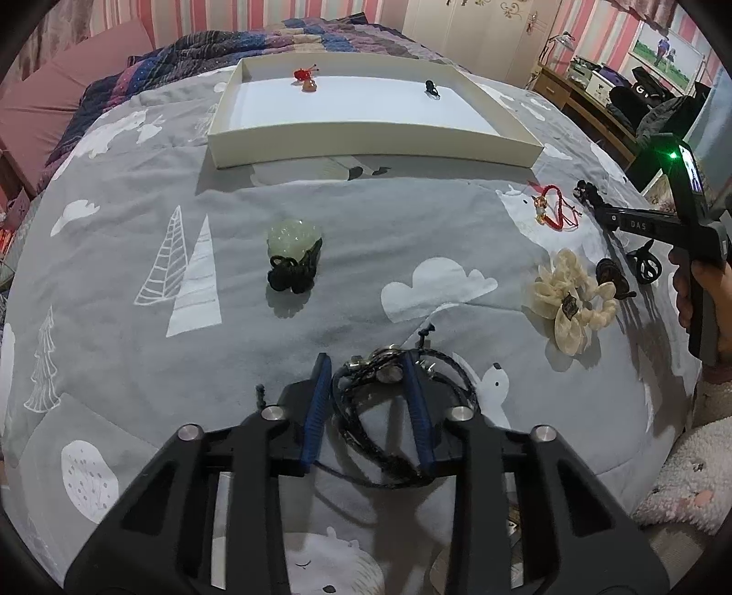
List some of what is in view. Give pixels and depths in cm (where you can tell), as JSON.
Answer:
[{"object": "white tray", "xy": [366, 149], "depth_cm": 21.5}, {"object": "dark braided cord bracelet", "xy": [389, 403]}, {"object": "pale green bead pendant", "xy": [297, 254], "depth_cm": 15.6}, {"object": "red knot charm", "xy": [305, 78], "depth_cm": 29.0}]

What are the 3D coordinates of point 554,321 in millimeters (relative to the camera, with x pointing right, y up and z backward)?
(135, -22, -170)

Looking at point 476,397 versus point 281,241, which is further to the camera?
point 281,241

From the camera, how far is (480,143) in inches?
8.93

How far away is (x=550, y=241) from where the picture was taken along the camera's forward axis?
0.21 m

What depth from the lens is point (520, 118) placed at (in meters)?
0.35

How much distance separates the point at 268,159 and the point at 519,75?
10.861 ft

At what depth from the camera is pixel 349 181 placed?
0.20 m

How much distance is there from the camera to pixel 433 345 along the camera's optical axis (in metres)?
0.15

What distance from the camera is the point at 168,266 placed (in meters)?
0.15

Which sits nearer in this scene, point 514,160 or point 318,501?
point 318,501

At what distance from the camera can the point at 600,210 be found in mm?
240

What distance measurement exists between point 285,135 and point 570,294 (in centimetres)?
23.8

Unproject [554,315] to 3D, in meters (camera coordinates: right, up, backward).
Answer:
(0.127, -0.016, -0.160)

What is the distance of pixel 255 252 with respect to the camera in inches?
6.38

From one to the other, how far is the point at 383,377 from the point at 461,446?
6.9 cm

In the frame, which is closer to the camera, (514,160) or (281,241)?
(281,241)

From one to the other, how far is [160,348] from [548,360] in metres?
0.24
